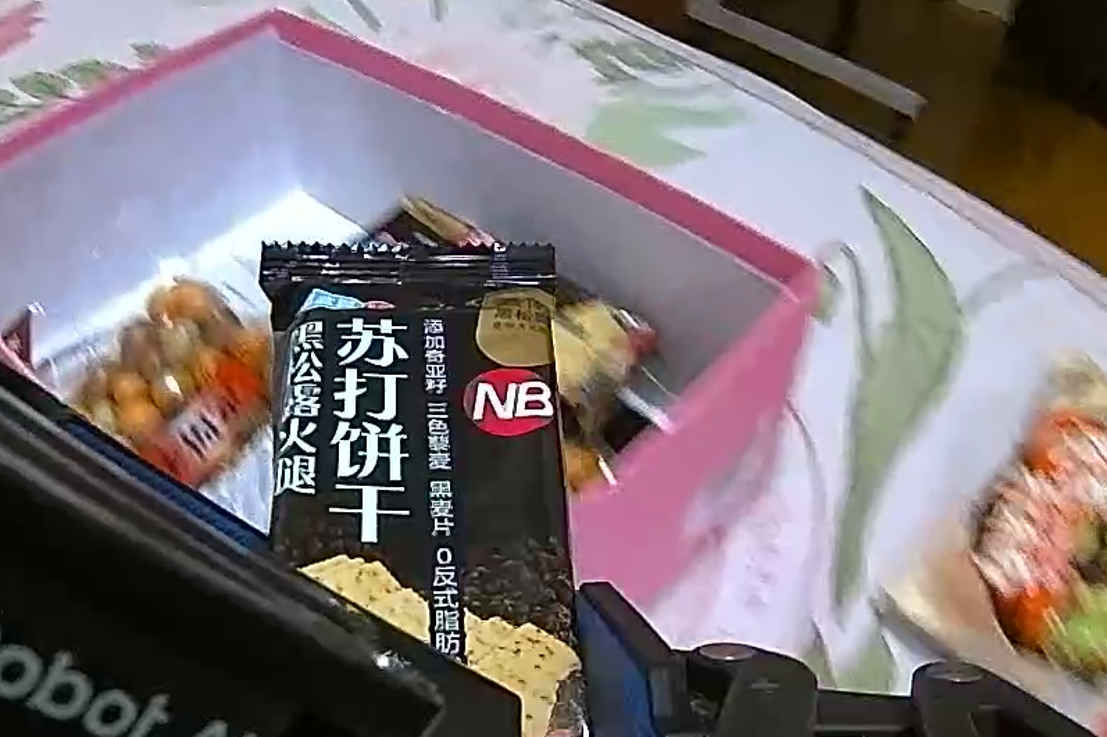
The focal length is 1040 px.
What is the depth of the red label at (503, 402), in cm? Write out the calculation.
Real size ≈ 1.5 cm
Edge pixels: (463, 402), (553, 402)
Size in the image = 553 - 463 = 90 px
Depth = focal length * real size / size in the image = 1040 * 1.5 / 90 = 17.3 cm
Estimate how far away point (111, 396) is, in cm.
37.9
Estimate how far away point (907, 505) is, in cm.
36.8
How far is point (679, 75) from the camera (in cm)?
59.6
